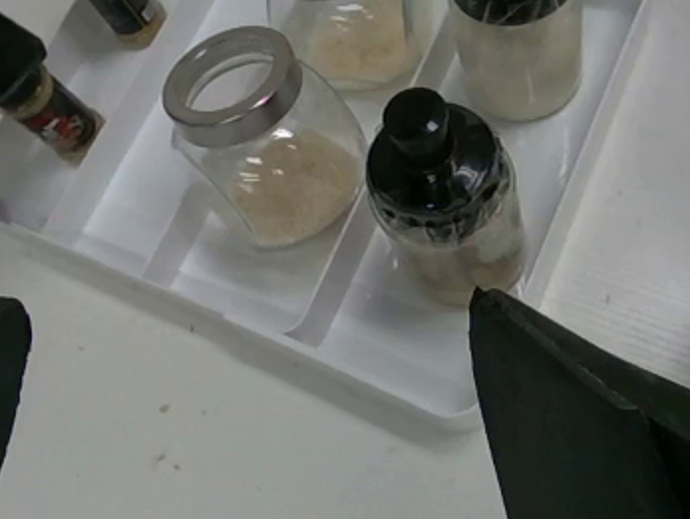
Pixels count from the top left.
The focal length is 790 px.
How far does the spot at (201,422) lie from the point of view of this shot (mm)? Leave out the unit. 431
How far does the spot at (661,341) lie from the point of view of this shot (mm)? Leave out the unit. 391
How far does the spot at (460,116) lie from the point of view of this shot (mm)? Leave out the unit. 323
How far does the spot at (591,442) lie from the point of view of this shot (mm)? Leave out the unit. 97
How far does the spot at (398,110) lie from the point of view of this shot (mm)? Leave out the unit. 304
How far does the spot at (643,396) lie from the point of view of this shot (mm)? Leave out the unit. 96
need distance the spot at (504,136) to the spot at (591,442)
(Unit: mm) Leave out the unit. 367
